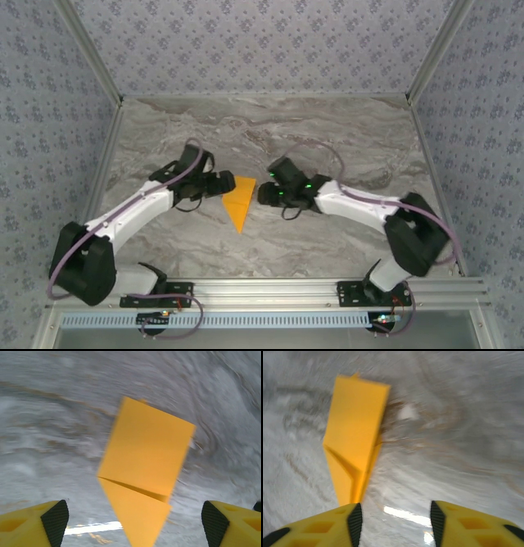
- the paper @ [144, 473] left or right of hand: right
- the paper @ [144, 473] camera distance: 18.7 cm
